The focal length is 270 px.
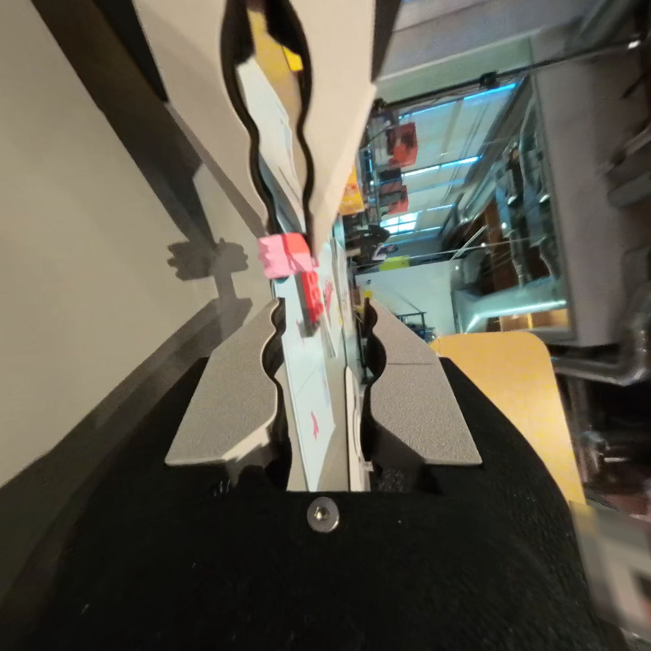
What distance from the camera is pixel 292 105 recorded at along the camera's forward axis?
334 millimetres

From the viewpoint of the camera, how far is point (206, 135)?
90mm

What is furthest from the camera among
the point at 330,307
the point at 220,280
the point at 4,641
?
the point at 330,307

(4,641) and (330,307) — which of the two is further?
(330,307)

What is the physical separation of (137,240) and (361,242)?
3.90m

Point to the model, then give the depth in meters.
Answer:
[287, 257], 0.110 meters

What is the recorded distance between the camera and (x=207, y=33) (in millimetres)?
76

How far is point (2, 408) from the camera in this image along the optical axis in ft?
0.20

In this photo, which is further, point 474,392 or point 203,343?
point 203,343

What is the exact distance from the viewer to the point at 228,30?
0.264ft

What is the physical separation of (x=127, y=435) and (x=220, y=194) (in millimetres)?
131

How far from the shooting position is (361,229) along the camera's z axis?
12.756 ft

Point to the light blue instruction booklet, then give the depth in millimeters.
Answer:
[306,388], 268 millimeters

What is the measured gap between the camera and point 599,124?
2413mm

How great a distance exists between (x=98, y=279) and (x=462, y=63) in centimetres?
398.0

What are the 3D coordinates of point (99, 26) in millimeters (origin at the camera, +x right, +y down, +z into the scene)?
(-78, -104, 95)

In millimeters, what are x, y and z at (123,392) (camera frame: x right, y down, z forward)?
(-66, 22, 89)

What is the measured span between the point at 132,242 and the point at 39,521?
3.29 inches

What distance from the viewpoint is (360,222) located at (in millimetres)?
4280
